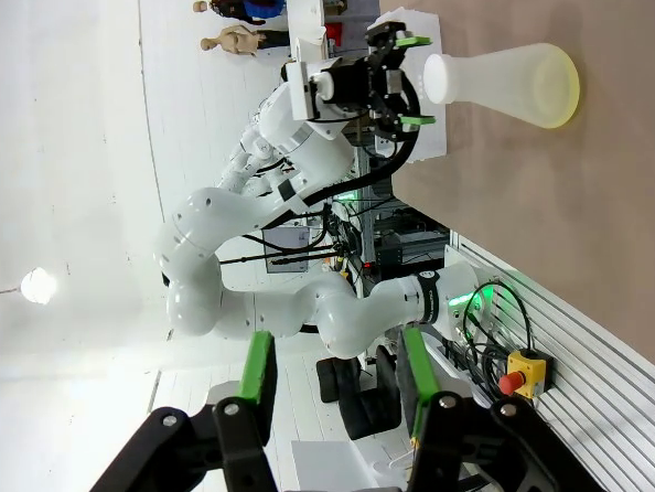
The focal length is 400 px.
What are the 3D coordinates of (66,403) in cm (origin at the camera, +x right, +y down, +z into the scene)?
(-228.0, 138.1, 280.0)

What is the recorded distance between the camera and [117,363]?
341.4cm

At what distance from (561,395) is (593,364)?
0.115 meters

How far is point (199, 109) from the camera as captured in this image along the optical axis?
12.977 feet

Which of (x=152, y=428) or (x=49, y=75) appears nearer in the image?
(x=152, y=428)

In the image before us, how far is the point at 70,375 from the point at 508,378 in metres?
3.908

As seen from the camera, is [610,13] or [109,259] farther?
[109,259]

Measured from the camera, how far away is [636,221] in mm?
317

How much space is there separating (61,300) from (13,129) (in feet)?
6.962

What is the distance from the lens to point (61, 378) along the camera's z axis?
3.104m

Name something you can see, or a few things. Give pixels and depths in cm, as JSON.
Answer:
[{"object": "flask", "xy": [512, 81], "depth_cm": 34.4}]

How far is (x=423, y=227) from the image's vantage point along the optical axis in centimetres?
225.4

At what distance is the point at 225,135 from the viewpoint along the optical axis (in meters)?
4.095

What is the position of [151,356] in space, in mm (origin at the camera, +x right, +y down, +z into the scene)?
(-1703, 1077, 3537)

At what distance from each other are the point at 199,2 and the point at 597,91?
4.354 m

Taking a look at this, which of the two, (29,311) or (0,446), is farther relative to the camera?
(29,311)

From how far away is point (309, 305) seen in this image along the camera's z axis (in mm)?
875

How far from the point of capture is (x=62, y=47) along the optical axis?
10.965 ft
